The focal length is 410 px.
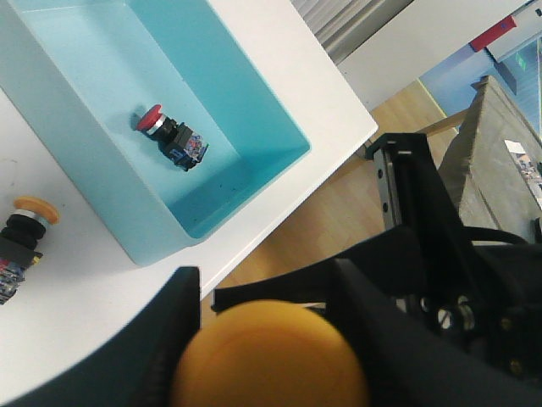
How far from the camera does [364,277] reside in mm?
107

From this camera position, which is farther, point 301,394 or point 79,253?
point 79,253

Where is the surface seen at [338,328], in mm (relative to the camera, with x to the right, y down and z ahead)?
(17, 37, 108)

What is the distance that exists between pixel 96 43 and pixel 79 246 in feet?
0.79

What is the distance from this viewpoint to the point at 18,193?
361 mm

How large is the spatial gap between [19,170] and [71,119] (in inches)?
2.88

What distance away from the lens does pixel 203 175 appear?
508mm

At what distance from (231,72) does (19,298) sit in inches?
13.36

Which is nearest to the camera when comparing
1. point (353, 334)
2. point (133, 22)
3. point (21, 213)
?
point (353, 334)

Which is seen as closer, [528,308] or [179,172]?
[528,308]

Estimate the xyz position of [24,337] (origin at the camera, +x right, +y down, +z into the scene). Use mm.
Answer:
(-190, 117, 322)

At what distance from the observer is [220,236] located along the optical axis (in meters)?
0.49

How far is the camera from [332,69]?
33.94 inches

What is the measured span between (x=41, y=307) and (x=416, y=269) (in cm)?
30.8

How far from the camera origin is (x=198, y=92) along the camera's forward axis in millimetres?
562

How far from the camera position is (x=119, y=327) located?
37.1 cm

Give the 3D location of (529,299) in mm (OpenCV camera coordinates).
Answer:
(89, 40, 144)

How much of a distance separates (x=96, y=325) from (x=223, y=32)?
1.171 feet

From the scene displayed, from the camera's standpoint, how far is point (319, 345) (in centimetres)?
8.3

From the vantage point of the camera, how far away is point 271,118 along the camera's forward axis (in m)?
0.53

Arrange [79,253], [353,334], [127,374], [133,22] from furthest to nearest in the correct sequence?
[133,22]
[79,253]
[353,334]
[127,374]

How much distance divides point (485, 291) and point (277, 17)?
0.74 meters
